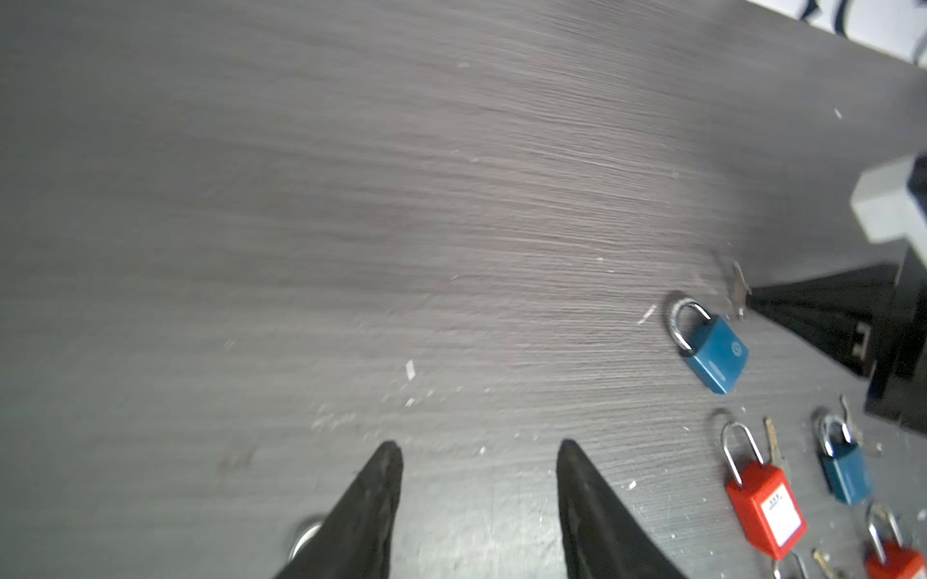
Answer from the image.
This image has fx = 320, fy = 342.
- Would packing the shackle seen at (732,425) away shrink the tally of items left of the gripper in the camera's view?
1) no 2) yes
- 1
- For a narrow frame that holds only half the photo, right or left, which half should go in so the shackle is excluded?
1) left 2) right
- 1
- As the camera sees it, are both 'the gripper isn't right of the blue padlock seen at (716,352)' and 'the blue padlock seen at (716,352) isn't left of the gripper' true?
1) no 2) yes
- 2
- Which image half, left or right, should the arm drop a lid in so it is on the other side from the blue padlock seen at (716,352)?
1) left 2) right
- 1
